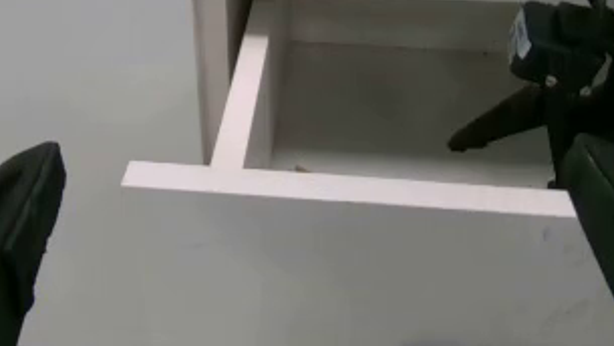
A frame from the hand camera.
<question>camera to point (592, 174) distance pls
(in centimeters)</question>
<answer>Point (592, 174) sits about 12.5 centimeters away.</answer>
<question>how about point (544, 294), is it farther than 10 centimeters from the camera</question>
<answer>yes</answer>
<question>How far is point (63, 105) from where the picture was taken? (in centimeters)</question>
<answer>Somewhere near 47.8 centimeters.</answer>
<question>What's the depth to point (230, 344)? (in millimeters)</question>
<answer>Roughly 345 millimeters from the viewpoint.</answer>
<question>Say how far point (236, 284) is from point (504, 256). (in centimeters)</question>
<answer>It comes to 12.3 centimeters.</answer>
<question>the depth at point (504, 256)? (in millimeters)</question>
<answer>Around 297 millimeters.</answer>
